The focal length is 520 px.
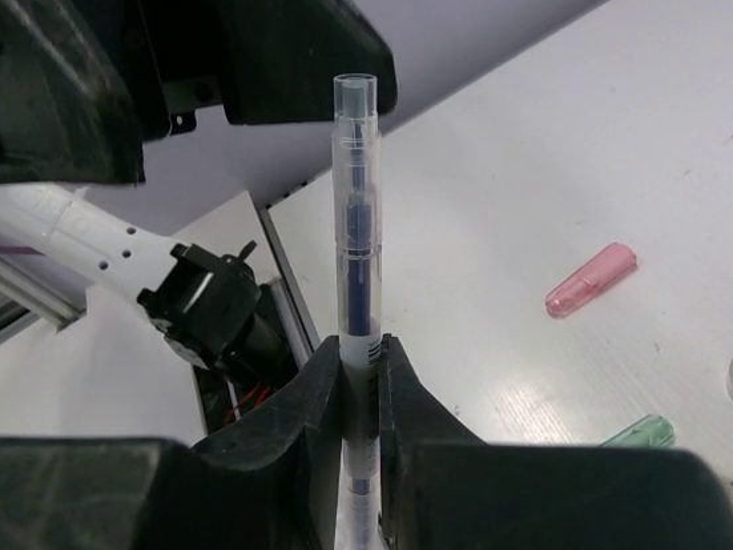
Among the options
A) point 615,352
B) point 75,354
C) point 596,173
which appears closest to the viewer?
point 615,352

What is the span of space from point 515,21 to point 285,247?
0.448m

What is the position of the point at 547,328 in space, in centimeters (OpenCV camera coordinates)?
(15.1, 4.4, 43.0)

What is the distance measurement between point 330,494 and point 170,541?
0.076 m

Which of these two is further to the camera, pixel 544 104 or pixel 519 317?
pixel 544 104

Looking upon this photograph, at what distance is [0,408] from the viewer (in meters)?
0.663

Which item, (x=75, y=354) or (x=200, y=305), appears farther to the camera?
(x=75, y=354)

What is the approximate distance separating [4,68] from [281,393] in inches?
3.18

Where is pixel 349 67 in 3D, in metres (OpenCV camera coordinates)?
(-0.004, -0.043, 0.109)

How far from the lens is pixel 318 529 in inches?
3.54

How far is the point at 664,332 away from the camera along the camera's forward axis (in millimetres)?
388

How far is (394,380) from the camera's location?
10.8 centimetres

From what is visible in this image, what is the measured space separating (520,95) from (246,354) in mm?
441

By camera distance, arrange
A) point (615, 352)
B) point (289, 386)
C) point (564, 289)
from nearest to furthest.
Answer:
point (289, 386)
point (615, 352)
point (564, 289)

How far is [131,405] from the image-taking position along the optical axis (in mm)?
572

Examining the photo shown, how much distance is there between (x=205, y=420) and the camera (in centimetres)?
51.9

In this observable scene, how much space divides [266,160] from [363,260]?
0.636 metres

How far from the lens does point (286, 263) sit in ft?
2.025

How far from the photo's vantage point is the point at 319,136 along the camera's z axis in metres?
0.720

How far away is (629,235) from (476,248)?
0.453 ft

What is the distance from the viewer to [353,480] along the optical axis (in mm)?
141

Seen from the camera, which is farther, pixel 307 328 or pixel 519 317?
pixel 307 328

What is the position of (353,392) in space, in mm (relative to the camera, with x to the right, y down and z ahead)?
(-3, 28, 127)
